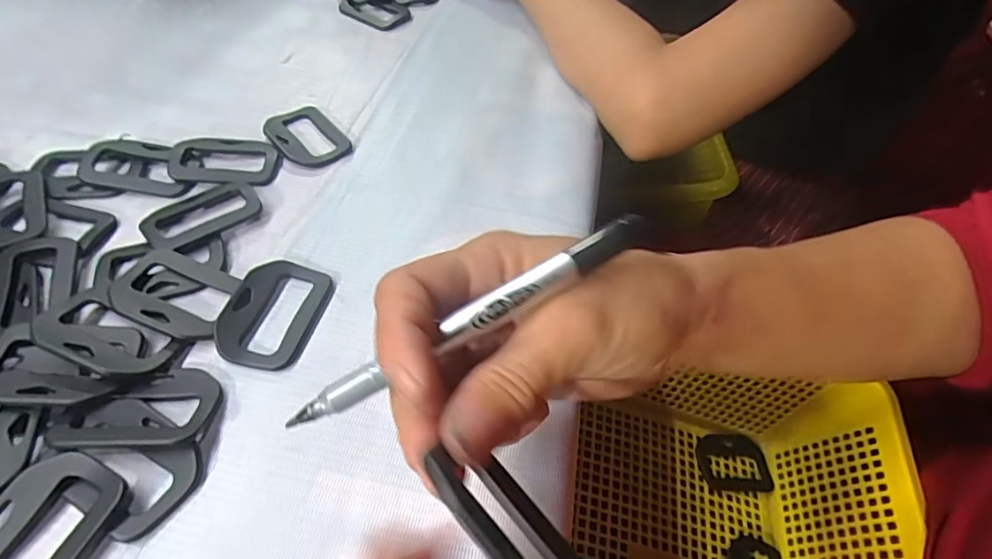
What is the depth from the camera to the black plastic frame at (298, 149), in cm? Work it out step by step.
Edges: (263, 125), (352, 150)
True size across the line of sight ≈ 6.1 cm
Size in the image = sqrt((352 - 263)^2 + (150 - 125)^2) = 92 px
Focal length ≈ 530 px
Distance from the camera = focal length * true size / size in the image = 530 * 6.1 / 92 = 35.1 cm
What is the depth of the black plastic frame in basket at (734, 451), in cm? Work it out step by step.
Edges: (697, 463), (767, 463)
True size across the line of sight ≈ 5.4 cm
Size in the image = 767 - 697 = 70 px
Distance from the camera = focal length * true size / size in the image = 530 * 5.4 / 70 = 40.9 cm
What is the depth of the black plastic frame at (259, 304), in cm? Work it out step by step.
Edges: (298, 264), (242, 366)
True size across the line of sight ≈ 5.8 cm
Size in the image = sqrt((298 - 242)^2 + (366 - 264)^2) = 116 px
Distance from the camera = focal length * true size / size in the image = 530 * 5.8 / 116 = 26.5 cm
